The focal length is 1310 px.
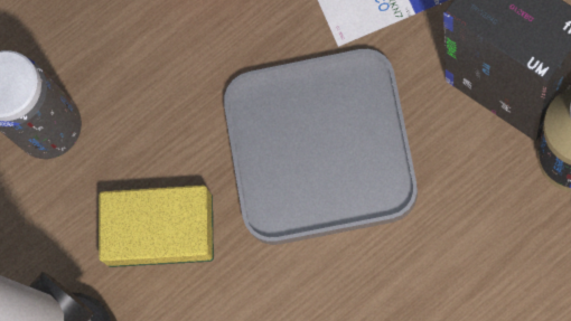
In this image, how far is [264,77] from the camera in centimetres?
120.9

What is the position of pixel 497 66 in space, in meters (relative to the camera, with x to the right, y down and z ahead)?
(0.171, -0.076, 1.051)

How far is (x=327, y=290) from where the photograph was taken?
1153 millimetres

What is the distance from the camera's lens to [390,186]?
1.167 meters

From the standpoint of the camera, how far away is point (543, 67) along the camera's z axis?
100.3 centimetres

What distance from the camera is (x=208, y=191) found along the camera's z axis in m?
1.169

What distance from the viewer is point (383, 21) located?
3.974 ft

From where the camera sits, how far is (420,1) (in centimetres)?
121.2

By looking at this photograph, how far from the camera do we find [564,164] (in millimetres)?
1073

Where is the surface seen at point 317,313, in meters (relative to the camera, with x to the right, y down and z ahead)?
(0.028, 0.134, 1.149)

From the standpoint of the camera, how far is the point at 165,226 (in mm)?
1152
